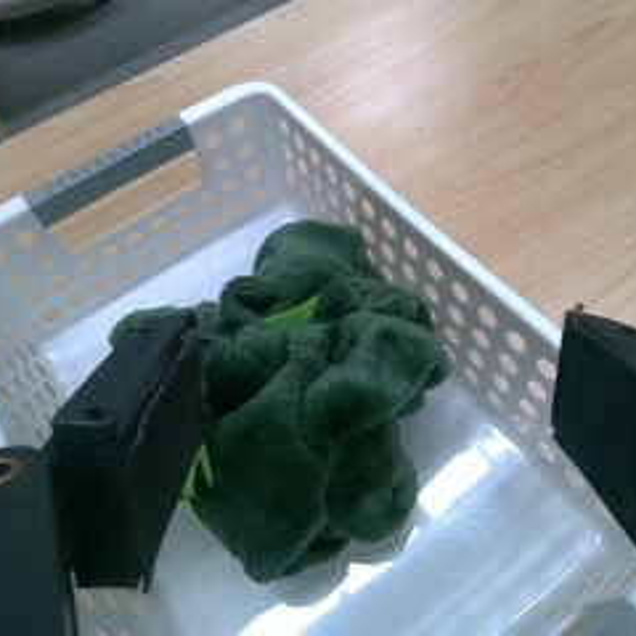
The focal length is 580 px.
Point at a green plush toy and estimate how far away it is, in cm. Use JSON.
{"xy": [324, 361], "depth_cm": 18.7}
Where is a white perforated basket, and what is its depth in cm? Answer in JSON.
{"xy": [510, 552], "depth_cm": 21.9}
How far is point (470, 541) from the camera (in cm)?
22.3
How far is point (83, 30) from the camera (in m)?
1.586
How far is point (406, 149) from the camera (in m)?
0.348
